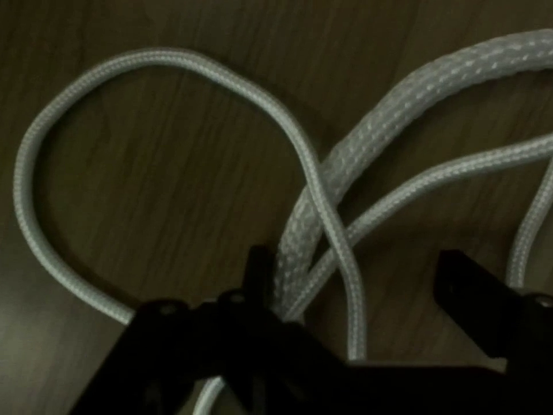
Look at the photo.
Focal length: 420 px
The camera sees the point at (135, 55) at a depth of 16 centimeters.
Measured from the camera, the point at (103, 71) is 16 centimeters away.
The camera is separated from the point at (63, 79) by 16 centimeters.
Relative to the camera, the point at (125, 151) sits at a depth of 16 centimeters.
